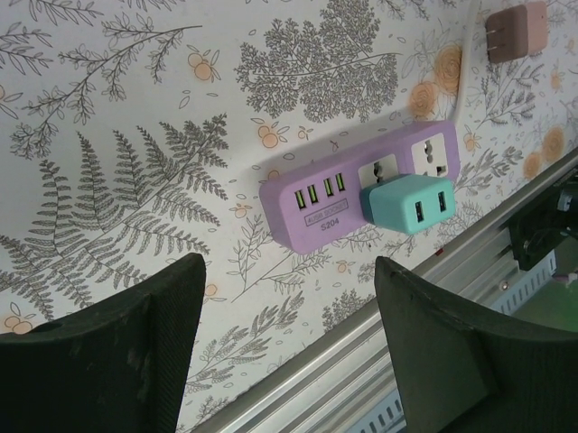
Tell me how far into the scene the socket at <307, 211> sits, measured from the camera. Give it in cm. Roughly 22.7cm.
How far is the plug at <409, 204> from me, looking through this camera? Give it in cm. Roughly 20.4cm.
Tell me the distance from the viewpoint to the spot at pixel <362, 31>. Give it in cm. Roughly 25.5cm.
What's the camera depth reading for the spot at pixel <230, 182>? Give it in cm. Roughly 23.3cm.
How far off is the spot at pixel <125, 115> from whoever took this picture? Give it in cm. Roughly 19.9cm.
